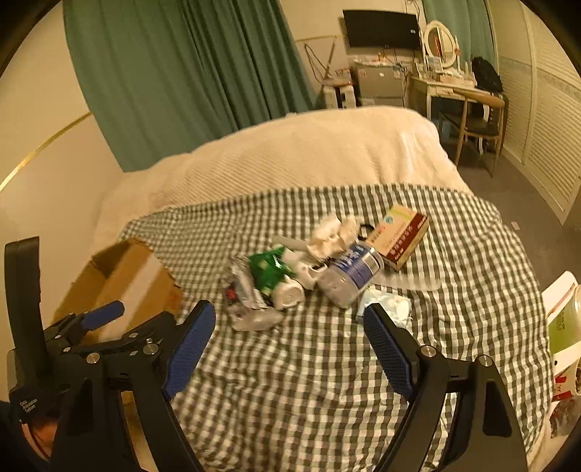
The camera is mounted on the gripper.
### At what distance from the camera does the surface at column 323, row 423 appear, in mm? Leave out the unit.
201

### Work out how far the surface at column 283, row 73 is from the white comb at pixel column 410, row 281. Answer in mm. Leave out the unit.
2238

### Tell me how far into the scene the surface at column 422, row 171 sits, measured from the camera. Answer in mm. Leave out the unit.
440

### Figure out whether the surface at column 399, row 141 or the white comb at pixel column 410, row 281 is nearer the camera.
white comb at pixel column 410, row 281

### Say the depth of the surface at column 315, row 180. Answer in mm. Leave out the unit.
488

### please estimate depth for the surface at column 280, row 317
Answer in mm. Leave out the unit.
315

